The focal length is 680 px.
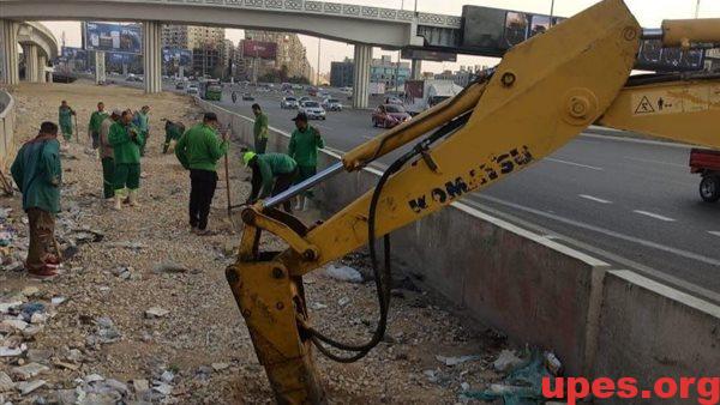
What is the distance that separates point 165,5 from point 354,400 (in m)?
57.6

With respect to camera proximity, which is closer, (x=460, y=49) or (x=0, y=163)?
(x=0, y=163)

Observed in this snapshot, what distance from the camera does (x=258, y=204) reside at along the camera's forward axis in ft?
13.7

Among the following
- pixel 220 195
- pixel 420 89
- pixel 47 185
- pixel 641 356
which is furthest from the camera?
pixel 420 89

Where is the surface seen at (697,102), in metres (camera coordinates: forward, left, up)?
(3.47, -1.72, 0.51)

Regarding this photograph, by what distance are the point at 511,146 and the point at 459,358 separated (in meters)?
2.53

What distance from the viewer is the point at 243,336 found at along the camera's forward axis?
606 centimetres

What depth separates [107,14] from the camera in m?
57.5

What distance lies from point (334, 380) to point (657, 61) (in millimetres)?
58942

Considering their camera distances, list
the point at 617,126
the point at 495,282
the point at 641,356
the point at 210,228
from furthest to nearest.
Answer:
the point at 210,228
the point at 495,282
the point at 641,356
the point at 617,126

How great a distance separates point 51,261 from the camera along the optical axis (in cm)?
778

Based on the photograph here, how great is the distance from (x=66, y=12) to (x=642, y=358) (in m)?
61.9

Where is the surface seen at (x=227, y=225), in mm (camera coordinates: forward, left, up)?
(10320, 2014, -355)

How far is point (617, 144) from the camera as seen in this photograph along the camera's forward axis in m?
29.7

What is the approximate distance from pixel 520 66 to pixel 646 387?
2168mm

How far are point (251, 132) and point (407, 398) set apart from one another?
1717 centimetres

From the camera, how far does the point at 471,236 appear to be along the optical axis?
645cm

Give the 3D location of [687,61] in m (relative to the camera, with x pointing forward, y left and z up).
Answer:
(53.72, -25.85, 11.15)

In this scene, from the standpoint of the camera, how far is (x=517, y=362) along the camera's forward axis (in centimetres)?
530

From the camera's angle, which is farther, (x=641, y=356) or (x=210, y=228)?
(x=210, y=228)

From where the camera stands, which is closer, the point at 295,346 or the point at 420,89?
the point at 295,346

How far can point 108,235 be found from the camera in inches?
379

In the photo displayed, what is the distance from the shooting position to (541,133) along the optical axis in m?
3.68
